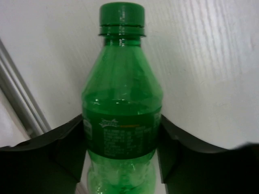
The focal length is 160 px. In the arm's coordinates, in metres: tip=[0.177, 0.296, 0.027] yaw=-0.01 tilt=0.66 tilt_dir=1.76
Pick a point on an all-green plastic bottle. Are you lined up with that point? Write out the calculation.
All-green plastic bottle: pixel (122, 101)
Going straight down, the gripper lands at: (123, 116)
Gap right in the picture ≈ 0.009 m
Gap up in the picture ≈ 0.028 m
Picture right, in the arm's axes = (cos(yaw), sin(yaw)) = (cos(-0.01), sin(-0.01)) = (1.000, -0.010)
Picture up, in the arm's axes = (-sin(yaw), cos(yaw)) = (0.010, 1.000)
Move = gap right × picture right + gap up × picture up = 0.009 × (1.000, -0.010) + 0.028 × (0.010, 1.000) = (0.009, 0.028) m
New position = tip + move = (0.177, 0.296) + (0.009, 0.028) = (0.186, 0.324) m
Distance to move = √(0.009² + 0.028²) = 0.029 m
Lined up (within 0.02 m)? 0.029 ≥ 0.02, so no
